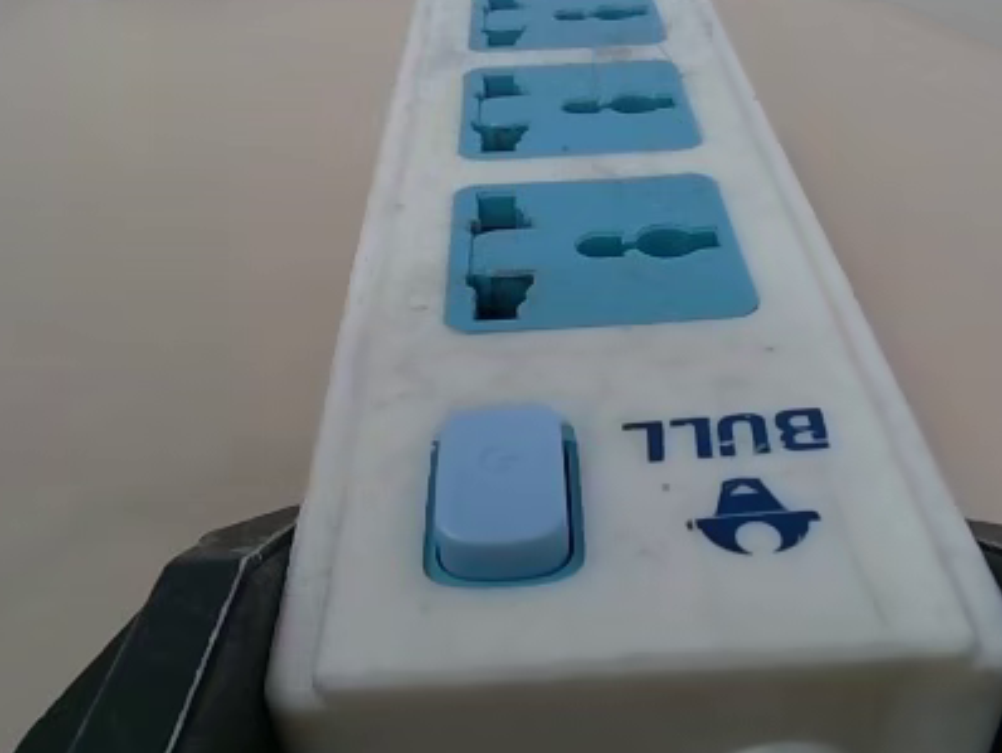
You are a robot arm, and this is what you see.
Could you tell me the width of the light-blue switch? 1.0 centimeters
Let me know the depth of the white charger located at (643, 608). 7.1 centimeters
